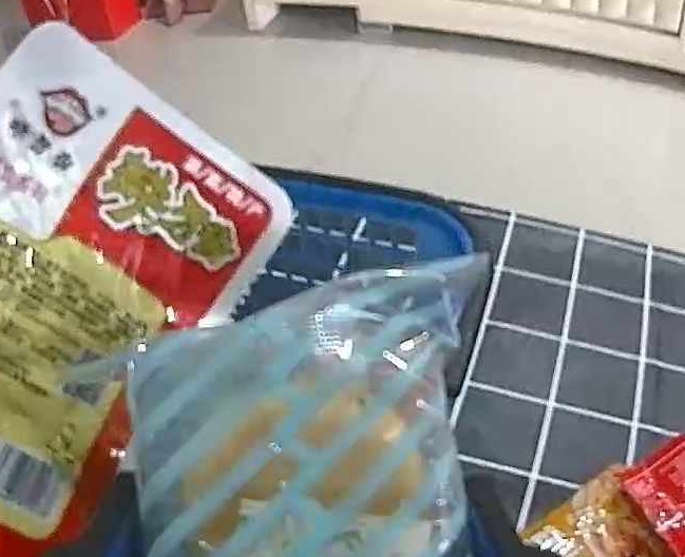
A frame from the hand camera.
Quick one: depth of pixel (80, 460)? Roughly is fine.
About 14cm.
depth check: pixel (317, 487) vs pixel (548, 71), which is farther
Pixel (548, 71).
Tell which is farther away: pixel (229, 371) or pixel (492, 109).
Pixel (492, 109).
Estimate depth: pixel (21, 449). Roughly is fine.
About 13cm.
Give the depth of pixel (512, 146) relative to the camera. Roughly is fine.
About 123cm.
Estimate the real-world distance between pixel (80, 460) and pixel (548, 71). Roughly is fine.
About 149cm.
